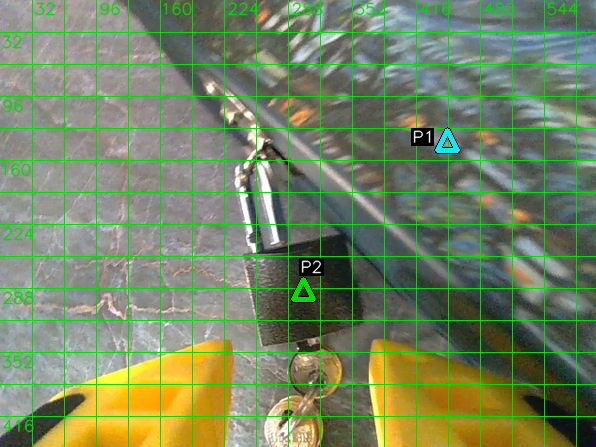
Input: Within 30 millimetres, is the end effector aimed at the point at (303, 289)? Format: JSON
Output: {"answer": true}
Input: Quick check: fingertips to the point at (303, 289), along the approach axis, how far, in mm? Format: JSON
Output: {"answer_mm": 14}
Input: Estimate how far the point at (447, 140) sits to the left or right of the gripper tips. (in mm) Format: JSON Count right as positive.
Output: {"right_mm": 20}
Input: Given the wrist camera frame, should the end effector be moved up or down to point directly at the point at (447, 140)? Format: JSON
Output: {"answer": "up"}
